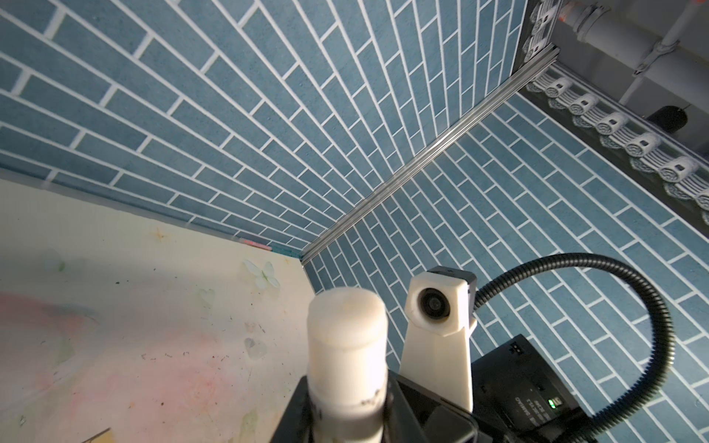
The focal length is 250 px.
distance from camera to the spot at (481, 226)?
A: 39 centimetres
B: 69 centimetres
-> B
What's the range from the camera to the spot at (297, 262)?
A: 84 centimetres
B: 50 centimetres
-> A
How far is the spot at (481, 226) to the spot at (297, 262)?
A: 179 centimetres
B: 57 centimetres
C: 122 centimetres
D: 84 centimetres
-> B
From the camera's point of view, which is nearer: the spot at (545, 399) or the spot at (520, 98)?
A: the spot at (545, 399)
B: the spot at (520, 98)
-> A
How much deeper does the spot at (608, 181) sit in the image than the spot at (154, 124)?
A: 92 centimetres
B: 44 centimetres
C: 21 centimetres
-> C
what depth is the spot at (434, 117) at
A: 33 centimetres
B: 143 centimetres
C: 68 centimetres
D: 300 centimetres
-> C
